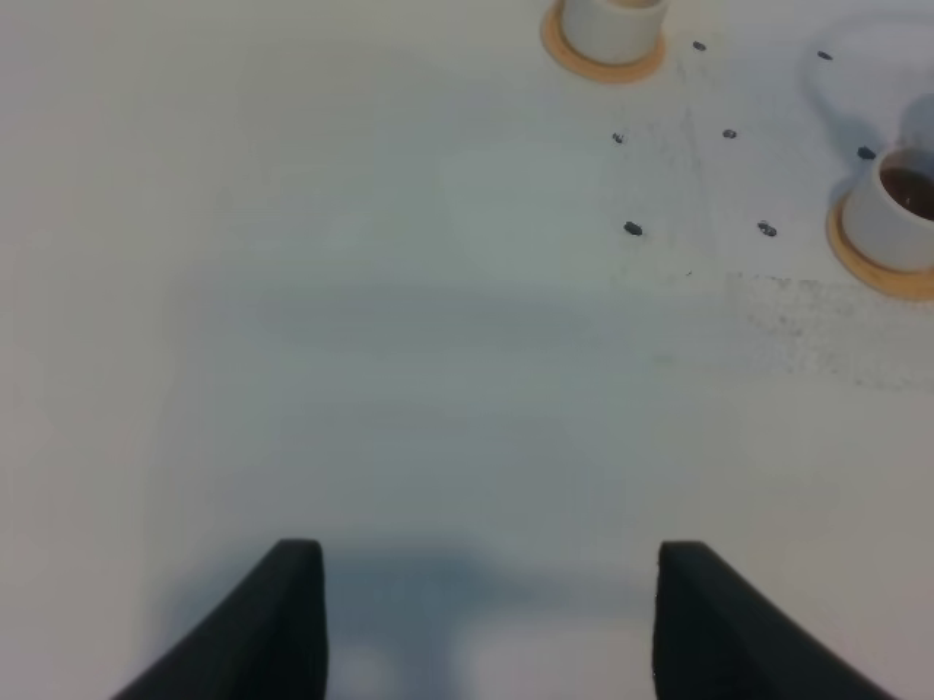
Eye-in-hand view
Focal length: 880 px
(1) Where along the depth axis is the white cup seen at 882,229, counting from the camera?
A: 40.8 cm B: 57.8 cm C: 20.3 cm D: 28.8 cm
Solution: A
